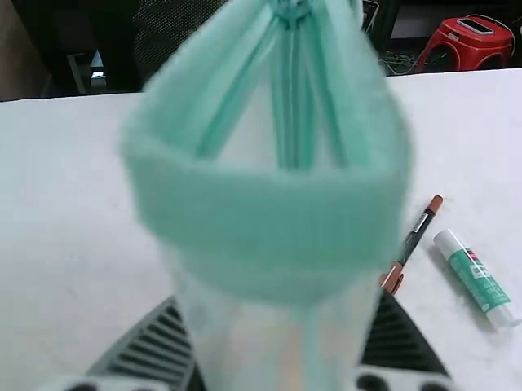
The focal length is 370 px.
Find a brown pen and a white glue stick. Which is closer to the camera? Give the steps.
Brown pen: at (412, 239), depth ≈ 29.7 cm
White glue stick: at (475, 278), depth ≈ 26.4 cm
Comparison: 26.4 < 29.7
Answer: white glue stick
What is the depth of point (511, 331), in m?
0.251
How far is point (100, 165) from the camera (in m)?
0.358
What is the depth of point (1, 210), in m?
0.314
